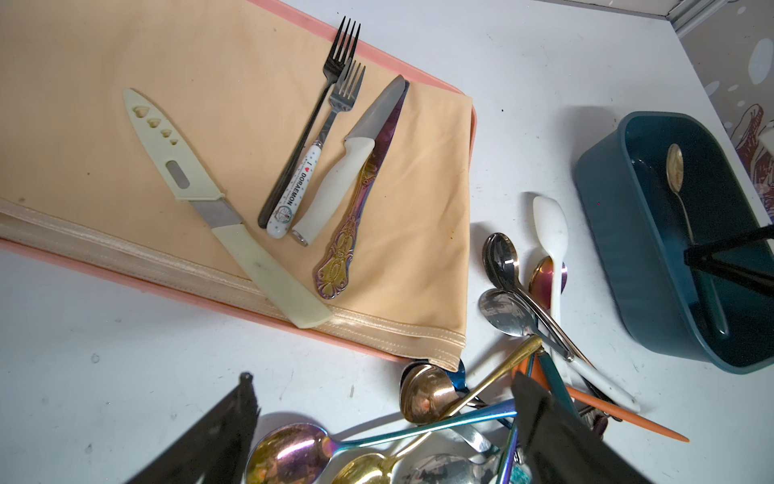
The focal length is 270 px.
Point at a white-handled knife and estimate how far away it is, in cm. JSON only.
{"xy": [184, 174], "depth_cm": 20.7}
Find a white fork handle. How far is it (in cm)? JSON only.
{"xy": [286, 209], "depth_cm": 21.4}
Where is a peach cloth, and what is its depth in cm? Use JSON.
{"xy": [221, 63], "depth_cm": 24.3}
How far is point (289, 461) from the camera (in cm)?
17.3
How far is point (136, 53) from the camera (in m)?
0.22
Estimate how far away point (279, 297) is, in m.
0.20
